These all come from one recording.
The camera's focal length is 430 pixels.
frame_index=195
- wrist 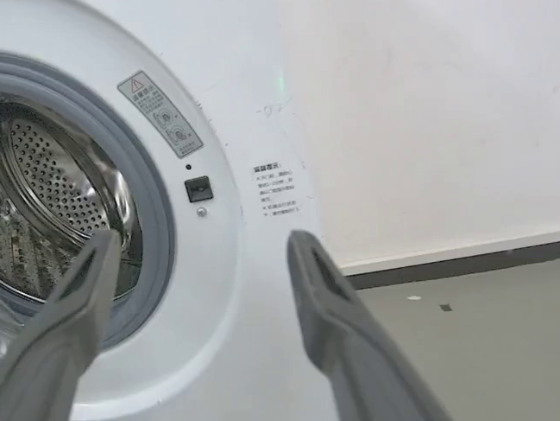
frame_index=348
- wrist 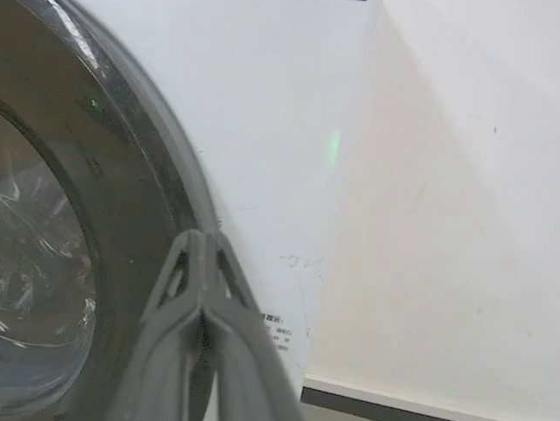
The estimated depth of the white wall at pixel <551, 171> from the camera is 753 mm.
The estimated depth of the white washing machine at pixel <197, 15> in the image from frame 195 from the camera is 301 mm.
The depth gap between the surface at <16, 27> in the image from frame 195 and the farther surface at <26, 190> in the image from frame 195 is 414 mm.
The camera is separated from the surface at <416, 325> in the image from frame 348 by 845 mm.
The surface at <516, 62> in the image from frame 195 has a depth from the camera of 811 mm.
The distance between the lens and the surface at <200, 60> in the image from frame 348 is 245 mm.
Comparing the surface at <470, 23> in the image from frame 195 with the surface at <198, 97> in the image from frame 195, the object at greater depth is the surface at <470, 23> in the image from frame 195.
